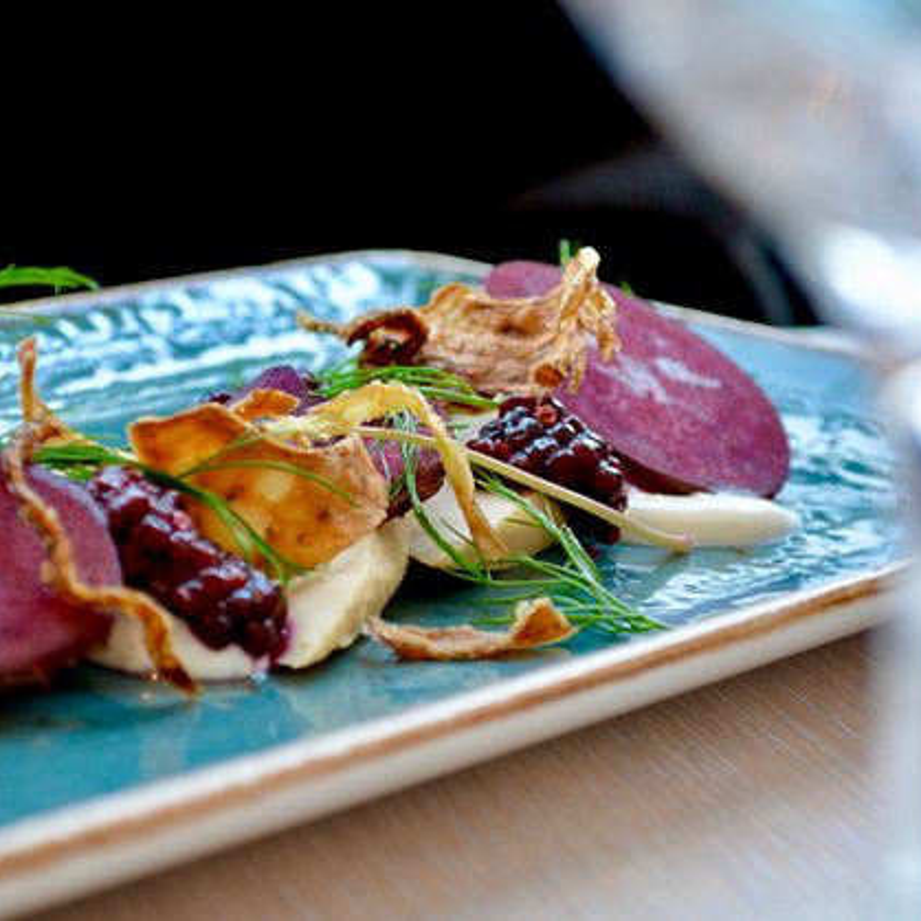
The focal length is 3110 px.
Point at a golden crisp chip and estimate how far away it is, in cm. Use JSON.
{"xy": [495, 333], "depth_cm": 59.4}
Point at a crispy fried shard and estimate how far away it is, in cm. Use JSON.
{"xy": [60, 541], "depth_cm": 47.2}
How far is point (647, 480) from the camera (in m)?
0.585
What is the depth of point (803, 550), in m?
0.563
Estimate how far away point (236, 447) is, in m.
0.508
